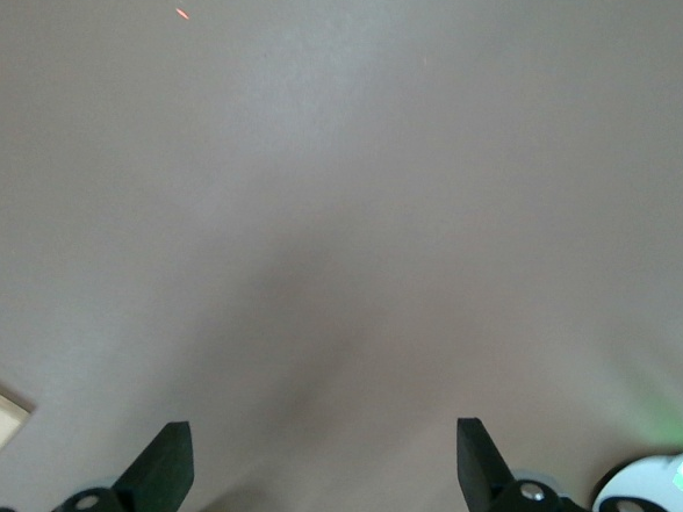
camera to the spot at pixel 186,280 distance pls 46.8cm
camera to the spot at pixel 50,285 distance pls 45.6cm
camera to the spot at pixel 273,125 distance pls 44.0cm
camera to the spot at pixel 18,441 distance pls 49.1cm
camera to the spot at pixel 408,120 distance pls 45.0cm
